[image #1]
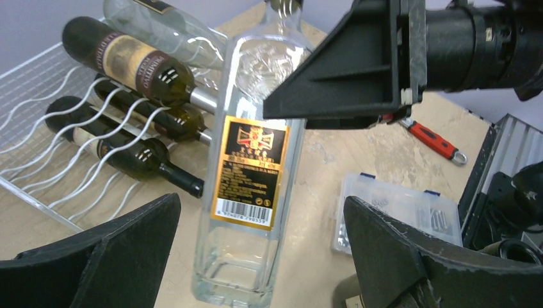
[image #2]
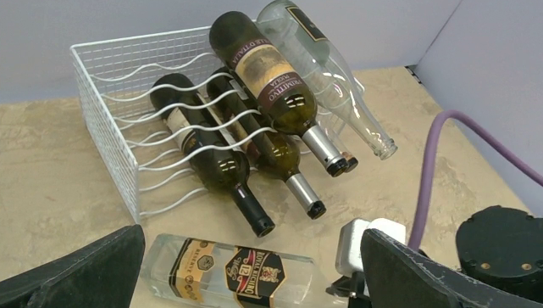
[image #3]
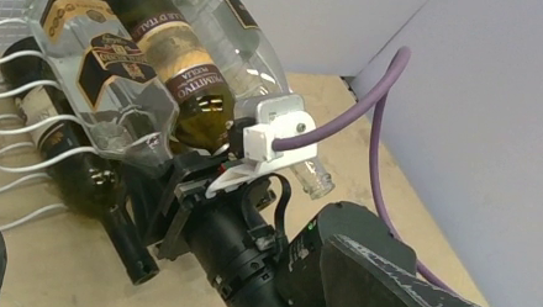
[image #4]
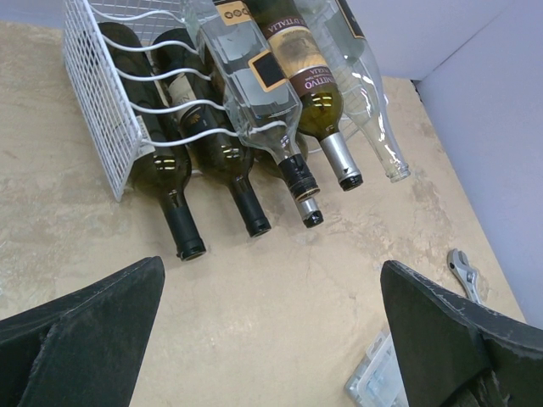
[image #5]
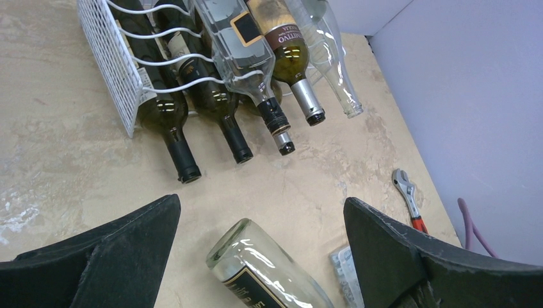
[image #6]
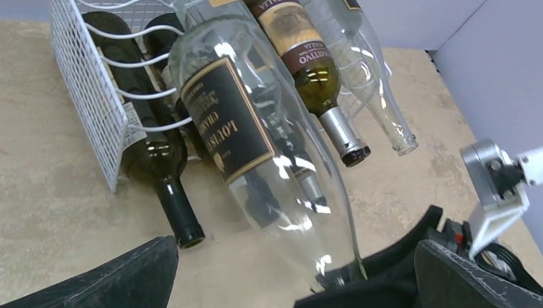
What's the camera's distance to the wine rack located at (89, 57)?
0.394 m.
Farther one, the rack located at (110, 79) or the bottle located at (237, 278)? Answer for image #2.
The rack.
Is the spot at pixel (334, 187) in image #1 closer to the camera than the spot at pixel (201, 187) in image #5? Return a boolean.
False
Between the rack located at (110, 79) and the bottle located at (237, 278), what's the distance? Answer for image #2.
0.339 m.
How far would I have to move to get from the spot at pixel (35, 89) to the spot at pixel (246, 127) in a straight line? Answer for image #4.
0.266 m.
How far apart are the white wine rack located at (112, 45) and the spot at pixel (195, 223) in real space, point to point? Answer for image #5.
0.257 m.
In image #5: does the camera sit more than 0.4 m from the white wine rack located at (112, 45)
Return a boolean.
False
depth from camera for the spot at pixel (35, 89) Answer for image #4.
0.445 m.
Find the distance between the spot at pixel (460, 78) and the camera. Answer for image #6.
0.921 m.
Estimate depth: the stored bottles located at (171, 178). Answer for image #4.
0.412 m.
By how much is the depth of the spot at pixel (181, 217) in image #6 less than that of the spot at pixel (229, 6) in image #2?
0.189 m.
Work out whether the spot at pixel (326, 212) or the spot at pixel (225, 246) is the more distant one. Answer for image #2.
The spot at pixel (326, 212).
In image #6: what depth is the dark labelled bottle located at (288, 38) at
0.473 m.
